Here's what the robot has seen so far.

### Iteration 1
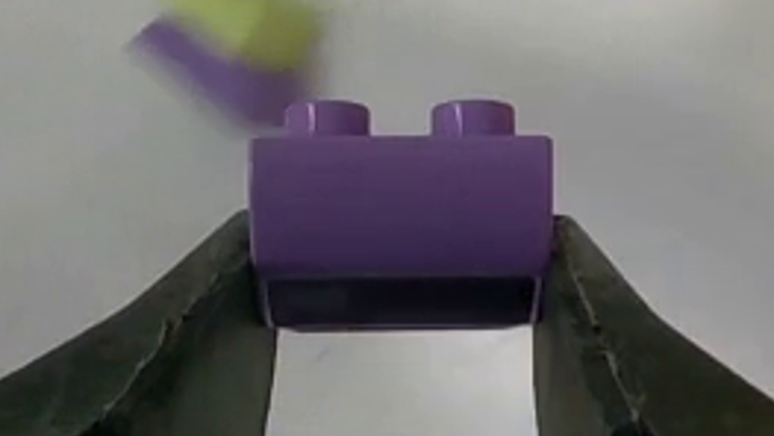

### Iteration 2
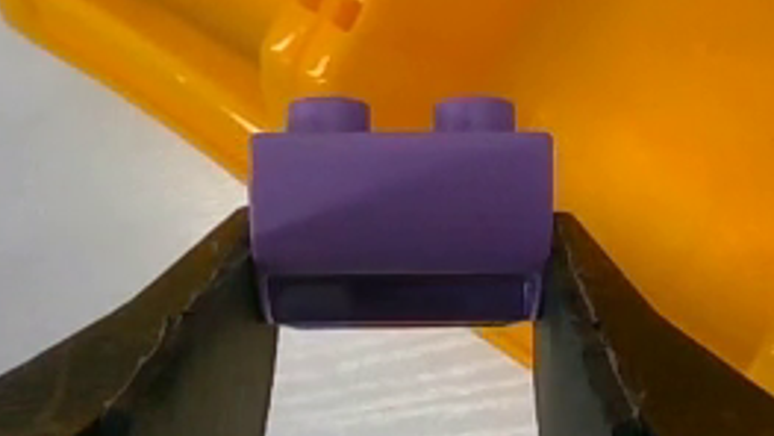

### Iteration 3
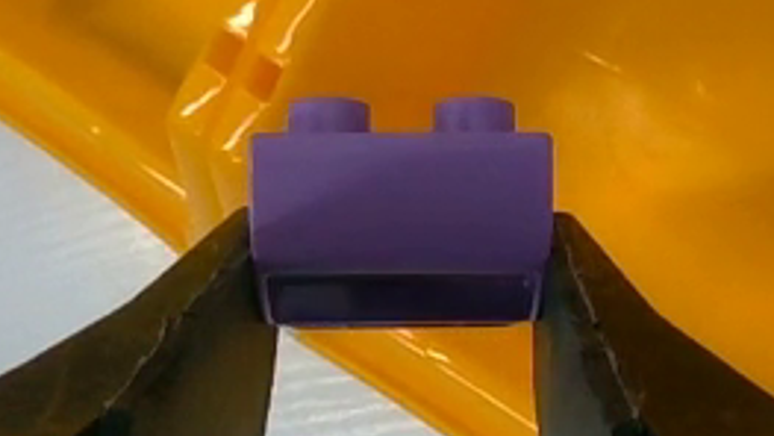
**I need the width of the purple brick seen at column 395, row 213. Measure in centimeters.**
2.2 centimeters

